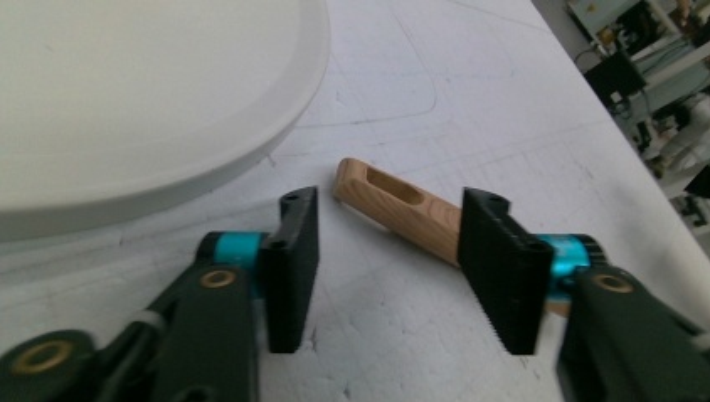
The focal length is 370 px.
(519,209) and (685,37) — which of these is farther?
(685,37)

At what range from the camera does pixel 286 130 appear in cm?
11.8

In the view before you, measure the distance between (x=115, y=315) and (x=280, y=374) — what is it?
1.55 inches

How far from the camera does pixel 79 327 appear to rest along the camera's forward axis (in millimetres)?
73

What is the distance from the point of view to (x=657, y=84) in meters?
2.444

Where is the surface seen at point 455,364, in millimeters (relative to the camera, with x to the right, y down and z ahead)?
(34, 55, 123)

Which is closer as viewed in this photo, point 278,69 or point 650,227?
point 278,69

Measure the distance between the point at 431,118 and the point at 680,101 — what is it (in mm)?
3261

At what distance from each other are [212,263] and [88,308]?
0.031 m

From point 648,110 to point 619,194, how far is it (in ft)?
9.514

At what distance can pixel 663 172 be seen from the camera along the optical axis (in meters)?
2.646

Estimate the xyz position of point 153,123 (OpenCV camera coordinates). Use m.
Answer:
(-0.049, -0.019, 0.089)

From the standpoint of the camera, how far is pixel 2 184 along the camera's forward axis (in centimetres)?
6.7

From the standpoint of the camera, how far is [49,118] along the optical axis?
0.250ft

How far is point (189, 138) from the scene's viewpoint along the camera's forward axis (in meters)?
0.092

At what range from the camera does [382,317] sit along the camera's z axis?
115mm

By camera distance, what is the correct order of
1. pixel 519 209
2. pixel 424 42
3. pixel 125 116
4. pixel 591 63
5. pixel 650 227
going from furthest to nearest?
pixel 591 63 > pixel 650 227 > pixel 424 42 > pixel 519 209 > pixel 125 116

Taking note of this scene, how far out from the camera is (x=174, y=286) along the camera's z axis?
6.6 cm

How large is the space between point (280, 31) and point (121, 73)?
0.060 meters

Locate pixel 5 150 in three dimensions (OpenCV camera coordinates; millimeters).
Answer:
(-67, -10, 69)

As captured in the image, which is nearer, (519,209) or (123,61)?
(123,61)

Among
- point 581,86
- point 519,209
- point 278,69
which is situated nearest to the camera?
point 278,69

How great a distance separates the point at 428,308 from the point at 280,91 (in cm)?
8.9
